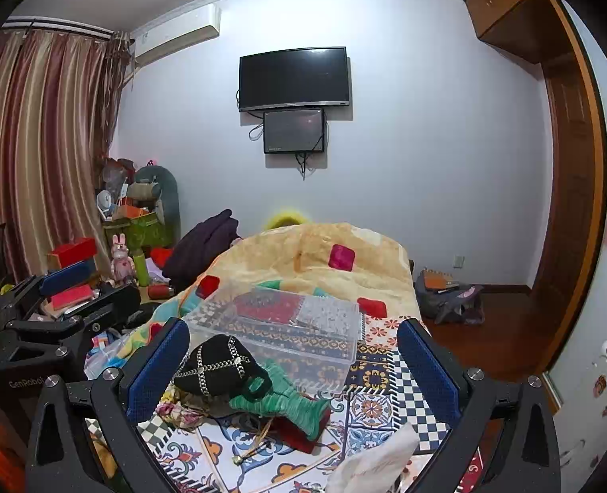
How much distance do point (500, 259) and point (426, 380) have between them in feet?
6.964

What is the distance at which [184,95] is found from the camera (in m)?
1.525

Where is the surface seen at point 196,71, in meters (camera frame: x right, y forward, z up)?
(-0.821, 1.447, 1.388)

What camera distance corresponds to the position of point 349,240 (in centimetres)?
88.5

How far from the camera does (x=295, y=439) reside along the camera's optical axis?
0.730 feet

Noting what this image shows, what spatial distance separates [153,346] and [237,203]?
5.794 feet

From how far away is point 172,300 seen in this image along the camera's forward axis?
755mm

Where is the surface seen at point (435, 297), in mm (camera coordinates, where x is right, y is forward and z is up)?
(807, 1324, -302)

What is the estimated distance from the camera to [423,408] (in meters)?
0.274

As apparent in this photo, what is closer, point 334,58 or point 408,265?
point 408,265

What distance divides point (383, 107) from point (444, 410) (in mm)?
1695

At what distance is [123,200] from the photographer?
1.503 meters

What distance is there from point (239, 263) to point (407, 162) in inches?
49.44

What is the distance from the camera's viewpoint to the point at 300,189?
1652mm

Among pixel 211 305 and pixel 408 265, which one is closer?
pixel 211 305

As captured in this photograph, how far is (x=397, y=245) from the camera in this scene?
934mm

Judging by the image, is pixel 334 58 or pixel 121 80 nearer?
pixel 334 58
